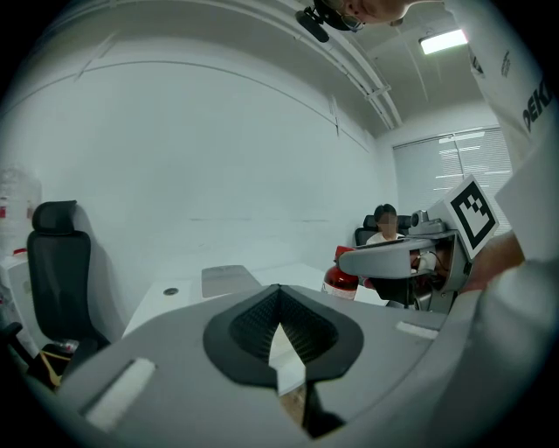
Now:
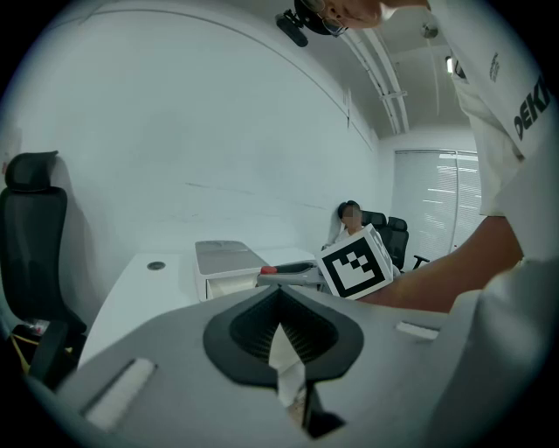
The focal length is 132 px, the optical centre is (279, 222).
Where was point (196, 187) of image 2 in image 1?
[199, 221]
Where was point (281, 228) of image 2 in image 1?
[282, 247]
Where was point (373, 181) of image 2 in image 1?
[375, 182]
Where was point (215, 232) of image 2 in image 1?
[220, 258]
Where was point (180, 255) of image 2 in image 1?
[191, 280]
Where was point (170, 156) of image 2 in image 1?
[173, 197]
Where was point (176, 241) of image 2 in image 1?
[187, 268]
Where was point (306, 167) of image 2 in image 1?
[299, 185]
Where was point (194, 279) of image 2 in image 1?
[202, 301]
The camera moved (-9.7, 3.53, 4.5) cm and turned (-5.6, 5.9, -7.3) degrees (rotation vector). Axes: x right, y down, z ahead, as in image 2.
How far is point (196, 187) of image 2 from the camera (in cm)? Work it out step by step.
In image 1: (199, 221)
Lens distortion: too large to triangulate
Depth ≈ 50.9 cm
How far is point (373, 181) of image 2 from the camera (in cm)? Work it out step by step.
In image 1: (375, 182)
Lens distortion: too large to triangulate
Depth ≈ 175.5 cm
